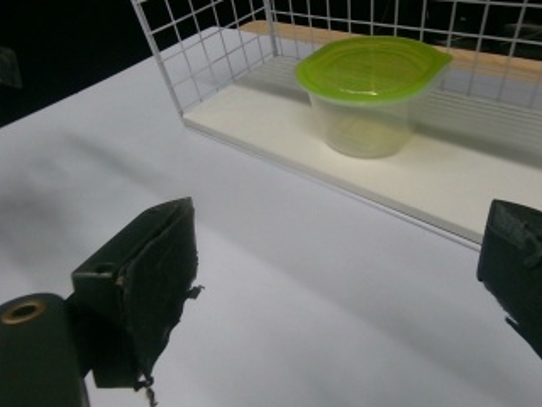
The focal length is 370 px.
Query: How much farther into the scene does point 221,231 lie than point 459,355? Reply in plain English.
Result: 97mm behind.
Query: Does point 182,321 appear closer to the camera than point 160,148 in this picture?
Result: Yes.
Query: Find the distance between point 161,263 and the camera. Reply in plain English.
Result: The camera is 81mm from point 161,263.
Query: I'd like the distance from the camera to point 322,346. Reply in plain English.
Result: 202mm or so.
